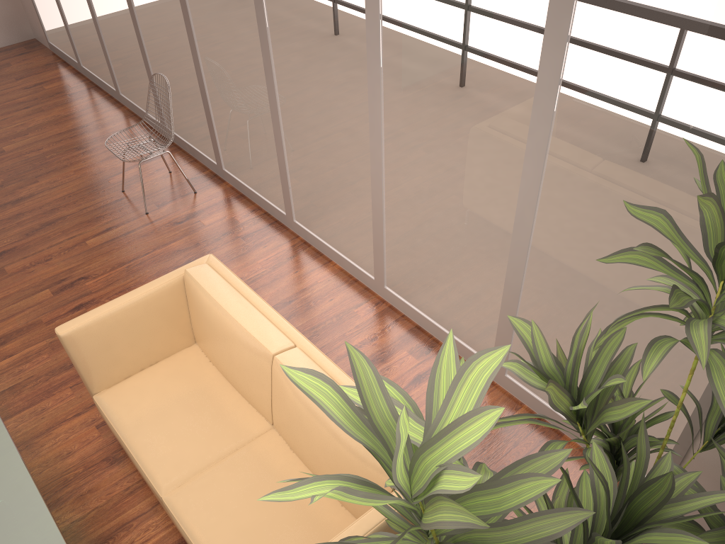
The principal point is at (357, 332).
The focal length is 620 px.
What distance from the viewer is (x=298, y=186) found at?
4.34m

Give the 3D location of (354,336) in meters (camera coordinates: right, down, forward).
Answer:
(-0.02, 0.03, 3.94)

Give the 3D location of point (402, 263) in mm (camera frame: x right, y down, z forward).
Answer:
(270, -416, 3779)

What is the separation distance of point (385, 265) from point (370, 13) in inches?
58.1

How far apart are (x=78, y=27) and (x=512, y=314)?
5.74 metres

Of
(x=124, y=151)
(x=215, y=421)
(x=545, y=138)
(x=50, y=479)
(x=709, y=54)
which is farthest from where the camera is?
(x=124, y=151)

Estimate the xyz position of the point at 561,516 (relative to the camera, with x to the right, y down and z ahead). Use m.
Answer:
(0.38, 0.34, 1.16)

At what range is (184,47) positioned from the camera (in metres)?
4.69

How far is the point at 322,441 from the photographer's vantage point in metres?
2.54

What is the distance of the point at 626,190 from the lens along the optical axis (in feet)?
7.66

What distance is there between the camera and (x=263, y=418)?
9.90 feet

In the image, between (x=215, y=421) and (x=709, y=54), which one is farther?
(x=215, y=421)

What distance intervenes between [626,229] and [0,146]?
5.85 m

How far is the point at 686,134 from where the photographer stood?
206 centimetres

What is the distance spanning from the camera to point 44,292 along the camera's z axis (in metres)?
4.38

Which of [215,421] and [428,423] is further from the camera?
[215,421]

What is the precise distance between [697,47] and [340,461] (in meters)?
1.86

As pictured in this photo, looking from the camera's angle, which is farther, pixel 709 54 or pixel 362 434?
pixel 709 54

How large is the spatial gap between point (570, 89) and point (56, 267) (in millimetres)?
3779

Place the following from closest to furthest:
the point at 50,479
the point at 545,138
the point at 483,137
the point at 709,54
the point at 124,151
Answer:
the point at 709,54, the point at 545,138, the point at 483,137, the point at 50,479, the point at 124,151

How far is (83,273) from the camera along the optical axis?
451cm

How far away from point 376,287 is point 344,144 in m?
0.97

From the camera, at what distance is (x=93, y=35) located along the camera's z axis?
20.2 feet
